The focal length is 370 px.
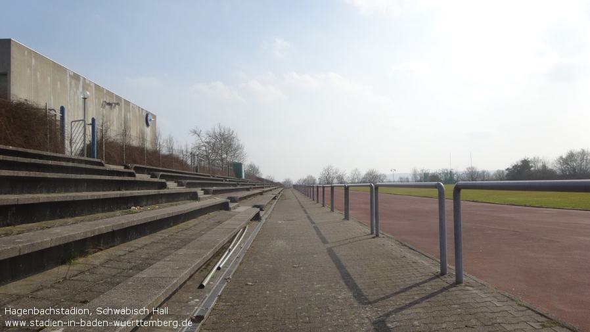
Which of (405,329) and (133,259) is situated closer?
(405,329)

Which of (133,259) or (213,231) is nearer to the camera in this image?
(133,259)

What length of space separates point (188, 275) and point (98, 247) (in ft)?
3.86

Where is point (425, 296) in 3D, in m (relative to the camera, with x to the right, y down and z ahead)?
(1.27, 1.28, 3.59)

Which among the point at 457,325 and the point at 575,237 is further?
the point at 575,237

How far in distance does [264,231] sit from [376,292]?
5407mm

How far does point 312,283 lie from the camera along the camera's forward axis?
4266 mm

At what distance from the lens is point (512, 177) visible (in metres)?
13.6

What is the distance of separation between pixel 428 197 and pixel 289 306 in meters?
4.59

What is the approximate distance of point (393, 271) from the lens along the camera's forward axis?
15.0ft

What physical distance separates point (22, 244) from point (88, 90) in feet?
60.7

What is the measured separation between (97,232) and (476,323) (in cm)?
397

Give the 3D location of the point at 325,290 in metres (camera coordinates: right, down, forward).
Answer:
(0.33, 1.34, 3.97)

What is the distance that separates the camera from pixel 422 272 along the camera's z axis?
4.50 m

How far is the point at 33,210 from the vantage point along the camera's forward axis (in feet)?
14.3

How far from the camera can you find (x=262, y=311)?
337 cm

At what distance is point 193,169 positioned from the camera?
2494cm

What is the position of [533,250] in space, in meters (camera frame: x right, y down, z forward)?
(3.47, 1.23, 5.35)

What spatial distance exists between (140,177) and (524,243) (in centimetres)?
936

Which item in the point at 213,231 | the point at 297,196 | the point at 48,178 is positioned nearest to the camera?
the point at 48,178

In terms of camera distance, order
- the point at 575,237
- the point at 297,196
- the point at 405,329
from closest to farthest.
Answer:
the point at 405,329 → the point at 575,237 → the point at 297,196

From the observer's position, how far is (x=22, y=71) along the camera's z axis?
14250mm

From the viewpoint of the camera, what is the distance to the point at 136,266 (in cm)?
417
